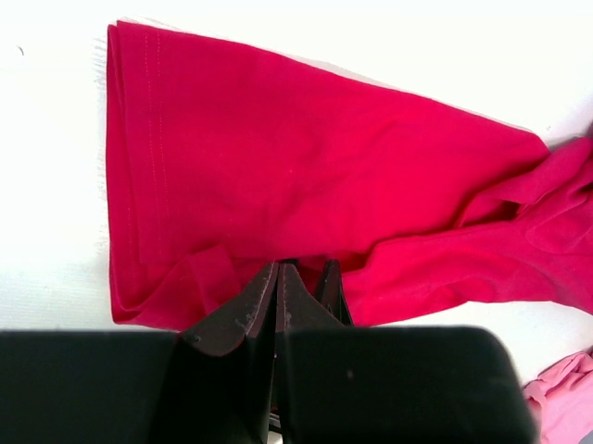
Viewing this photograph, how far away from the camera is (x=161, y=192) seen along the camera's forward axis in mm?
248

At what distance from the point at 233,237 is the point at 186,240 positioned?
1.34 inches

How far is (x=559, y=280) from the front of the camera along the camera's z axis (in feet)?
1.25

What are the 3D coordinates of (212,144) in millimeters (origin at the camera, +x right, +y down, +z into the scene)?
(-54, -57, 246)

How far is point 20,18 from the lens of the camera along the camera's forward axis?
0.19m

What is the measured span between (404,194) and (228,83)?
0.17 m

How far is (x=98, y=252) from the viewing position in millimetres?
256

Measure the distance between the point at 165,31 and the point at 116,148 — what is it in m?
0.08

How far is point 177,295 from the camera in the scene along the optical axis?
0.27 m

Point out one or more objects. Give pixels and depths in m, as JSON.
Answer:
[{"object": "crimson t-shirt", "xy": [307, 176], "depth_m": 0.277}, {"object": "light pink t-shirt", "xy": [561, 397], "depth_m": 0.523}]

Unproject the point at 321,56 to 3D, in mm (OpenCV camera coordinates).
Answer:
(20, -120, 251)

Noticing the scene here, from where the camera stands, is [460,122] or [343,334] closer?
[343,334]

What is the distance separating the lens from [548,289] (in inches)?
15.38

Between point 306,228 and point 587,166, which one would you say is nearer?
point 306,228

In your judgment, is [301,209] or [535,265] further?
[535,265]

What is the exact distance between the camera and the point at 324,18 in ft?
0.80

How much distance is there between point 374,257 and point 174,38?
22.4cm

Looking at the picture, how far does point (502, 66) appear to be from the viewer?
30.1 cm
